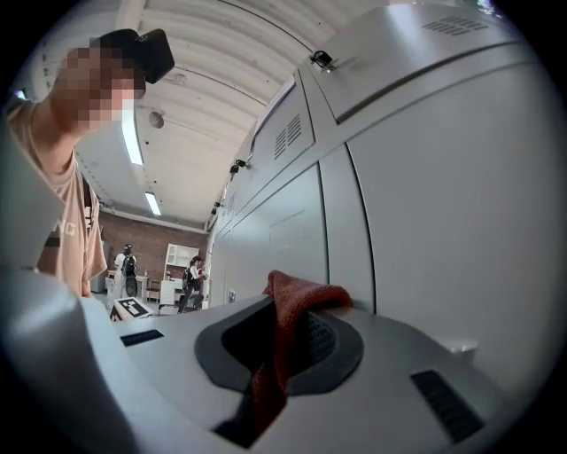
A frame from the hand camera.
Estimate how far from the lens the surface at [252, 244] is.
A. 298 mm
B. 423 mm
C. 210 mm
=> C
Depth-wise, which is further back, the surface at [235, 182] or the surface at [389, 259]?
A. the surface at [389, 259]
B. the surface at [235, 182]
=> B
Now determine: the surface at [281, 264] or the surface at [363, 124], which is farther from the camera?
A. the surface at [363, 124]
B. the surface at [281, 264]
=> B
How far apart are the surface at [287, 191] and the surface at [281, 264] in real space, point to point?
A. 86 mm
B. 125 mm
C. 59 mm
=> A
